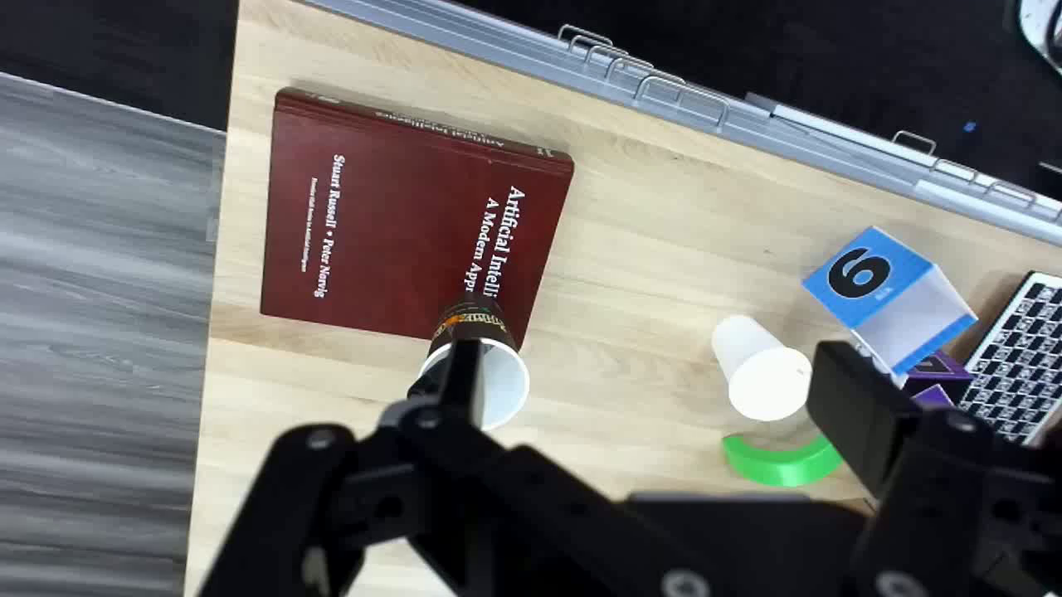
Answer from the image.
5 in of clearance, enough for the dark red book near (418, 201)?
No.
